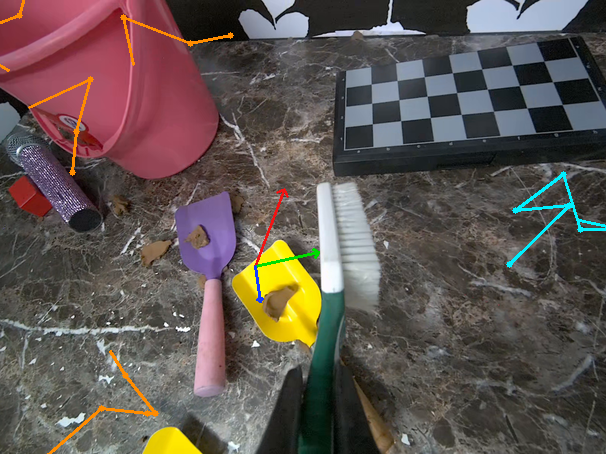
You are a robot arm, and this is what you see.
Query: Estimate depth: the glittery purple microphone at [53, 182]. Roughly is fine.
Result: 38cm.
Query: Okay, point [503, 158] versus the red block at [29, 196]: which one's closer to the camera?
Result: Point [503, 158].
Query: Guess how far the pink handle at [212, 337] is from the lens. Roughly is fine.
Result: 24cm.
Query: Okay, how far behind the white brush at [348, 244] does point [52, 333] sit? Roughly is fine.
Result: 19cm.
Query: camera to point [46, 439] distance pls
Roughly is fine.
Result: 26cm.
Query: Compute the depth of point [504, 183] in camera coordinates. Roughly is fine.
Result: 26cm.
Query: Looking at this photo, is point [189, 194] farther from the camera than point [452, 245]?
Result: Yes.
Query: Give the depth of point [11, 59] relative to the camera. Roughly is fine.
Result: 21cm.
